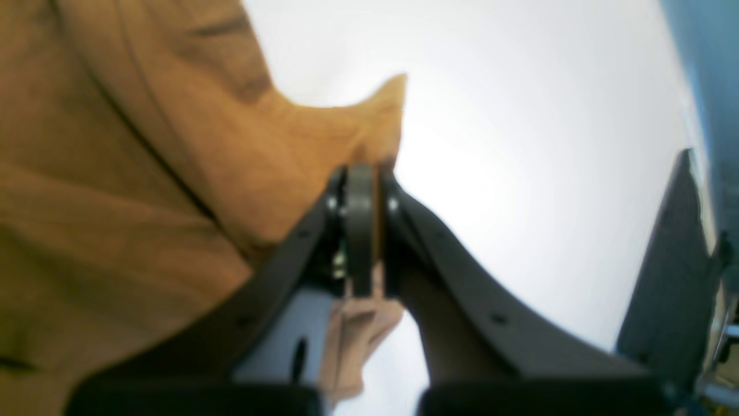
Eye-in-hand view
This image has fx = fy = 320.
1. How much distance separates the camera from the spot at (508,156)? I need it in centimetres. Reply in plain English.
The camera is separated from the spot at (508,156) by 27.7 cm.
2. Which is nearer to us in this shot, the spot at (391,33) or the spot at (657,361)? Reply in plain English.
Out of the spot at (391,33) and the spot at (657,361), closest to the camera is the spot at (391,33).
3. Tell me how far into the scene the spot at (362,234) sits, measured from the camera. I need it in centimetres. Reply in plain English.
The spot at (362,234) sits 9.5 cm from the camera.
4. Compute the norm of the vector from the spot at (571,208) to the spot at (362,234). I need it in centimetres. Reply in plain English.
The estimated distance from the spot at (362,234) to the spot at (571,208) is 31.9 cm.
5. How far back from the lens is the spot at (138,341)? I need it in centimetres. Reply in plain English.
The scene depth at the spot at (138,341) is 13.6 cm.
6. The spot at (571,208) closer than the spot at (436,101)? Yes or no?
No
